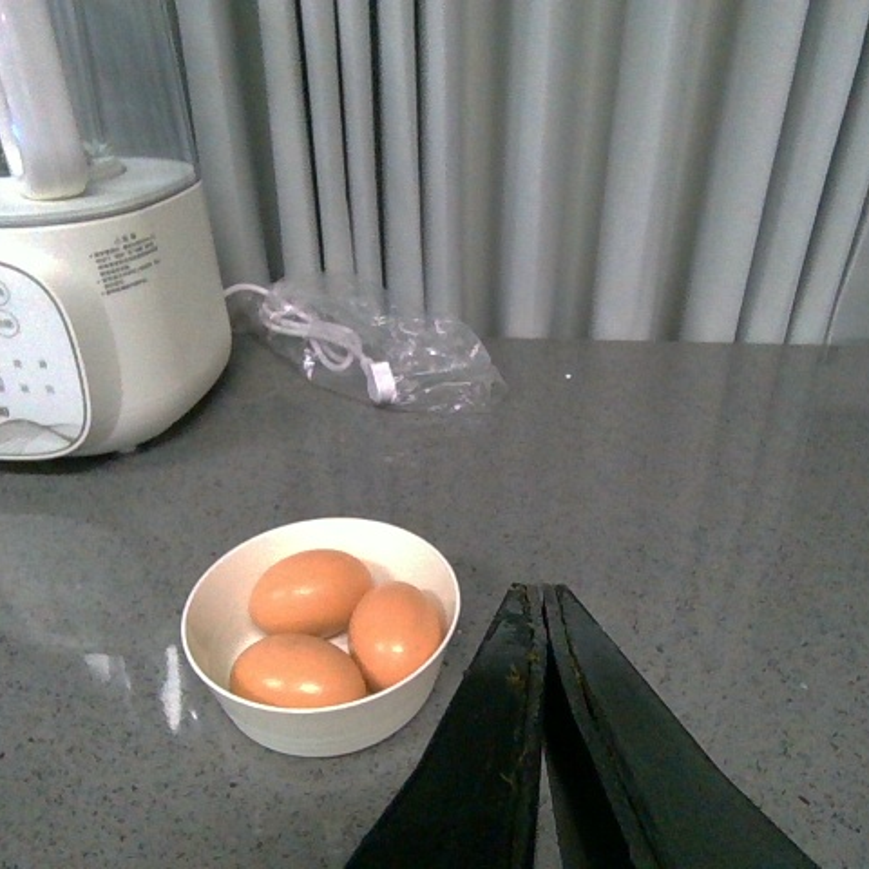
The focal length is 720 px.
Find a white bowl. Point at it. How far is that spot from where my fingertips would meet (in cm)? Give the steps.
Where the fingertips would meet: pixel (519, 605), depth ≈ 10.0 cm
White bowl: pixel (218, 629), depth ≈ 32.3 cm
Forward = object depth - fingertip depth = 32.3 - 10.0 = 22.3 cm
Right of the fingertips ≈ -11.8 cm
Down from the fingertips ≈ 6.1 cm
Straight-line distance = √(forward² + right² + down²) = √(22.3² + (-11.8)² + 6.1²) = 26.0 cm
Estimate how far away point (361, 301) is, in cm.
63.9
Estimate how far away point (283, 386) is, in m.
0.612
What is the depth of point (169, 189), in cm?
47.8
